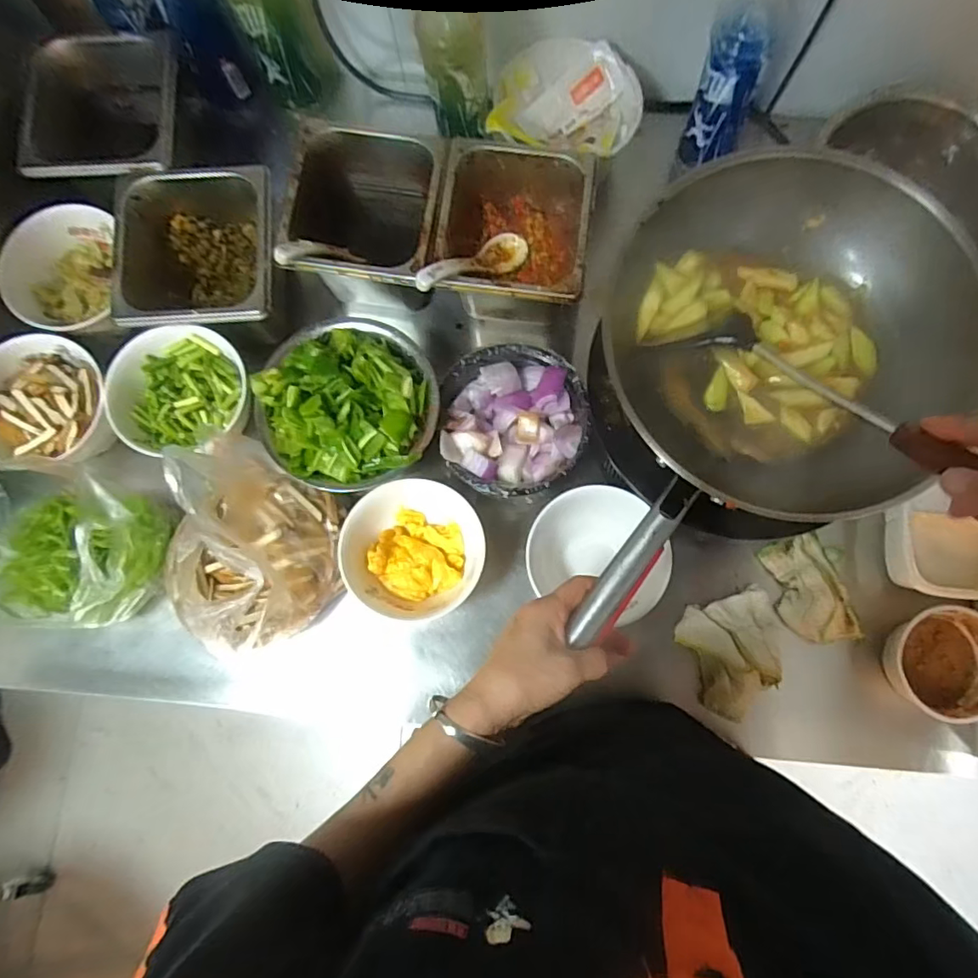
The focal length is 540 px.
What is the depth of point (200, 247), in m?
0.550
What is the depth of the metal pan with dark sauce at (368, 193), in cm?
60.5
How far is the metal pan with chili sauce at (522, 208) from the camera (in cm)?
61.7
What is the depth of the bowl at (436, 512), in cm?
57.7
